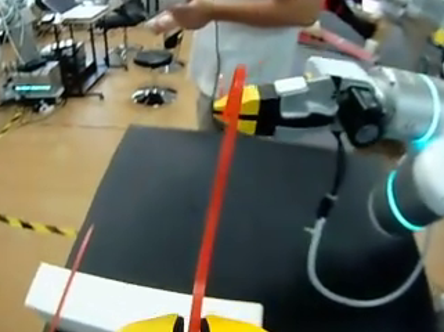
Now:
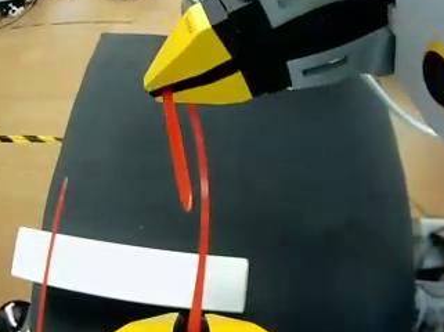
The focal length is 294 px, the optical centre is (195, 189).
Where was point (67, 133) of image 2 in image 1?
[95, 198]
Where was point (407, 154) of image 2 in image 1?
[421, 240]
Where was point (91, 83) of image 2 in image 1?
[118, 164]
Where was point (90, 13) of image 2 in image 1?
[115, 119]
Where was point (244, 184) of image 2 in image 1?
[257, 253]
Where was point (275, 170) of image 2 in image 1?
[287, 241]
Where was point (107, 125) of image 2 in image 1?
[130, 199]
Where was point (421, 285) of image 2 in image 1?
out of view
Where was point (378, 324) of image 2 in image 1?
out of view
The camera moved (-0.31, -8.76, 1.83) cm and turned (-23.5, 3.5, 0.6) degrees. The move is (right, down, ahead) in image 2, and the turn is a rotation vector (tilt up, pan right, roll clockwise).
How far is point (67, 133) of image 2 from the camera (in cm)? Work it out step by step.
Match in image 1: (95, 198)
Lens distortion: too large to triangulate
Estimated depth: about 48.0 cm
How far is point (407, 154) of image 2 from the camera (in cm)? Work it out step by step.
Match in image 1: (421, 240)
Lens distortion: too large to triangulate
Estimated depth: about 153.1 cm
